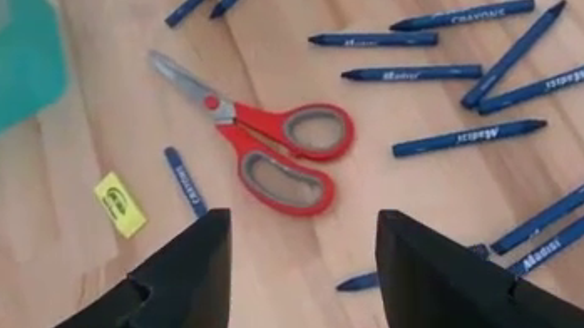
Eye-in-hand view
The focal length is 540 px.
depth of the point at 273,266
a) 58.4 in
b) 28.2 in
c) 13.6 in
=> c
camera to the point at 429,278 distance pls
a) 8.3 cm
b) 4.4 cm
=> a
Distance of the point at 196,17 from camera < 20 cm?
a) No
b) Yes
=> a
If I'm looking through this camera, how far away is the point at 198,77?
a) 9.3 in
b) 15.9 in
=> b
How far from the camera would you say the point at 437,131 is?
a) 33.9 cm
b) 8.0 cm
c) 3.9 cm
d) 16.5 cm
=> a
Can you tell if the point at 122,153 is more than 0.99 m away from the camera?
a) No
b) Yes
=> a
